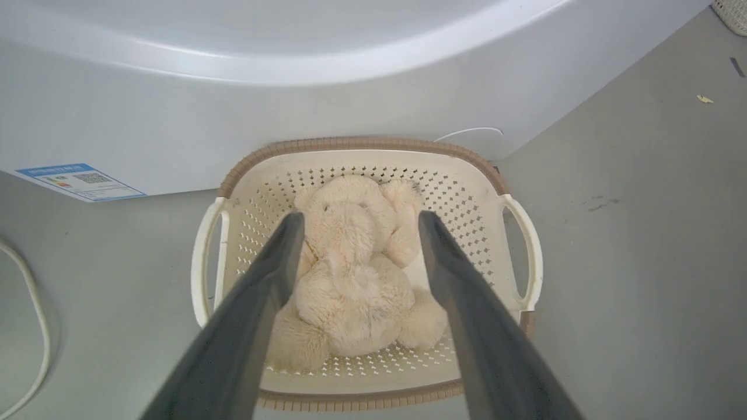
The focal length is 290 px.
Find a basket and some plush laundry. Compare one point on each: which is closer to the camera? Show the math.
Basket: at (361, 143), depth ≈ 30.2 cm
Plush laundry: at (350, 273), depth ≈ 27.1 cm
Compare the depths: 27.1 < 30.2
Closer to the camera: plush laundry
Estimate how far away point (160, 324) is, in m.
0.362
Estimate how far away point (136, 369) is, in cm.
34.5
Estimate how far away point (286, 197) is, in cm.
36.5
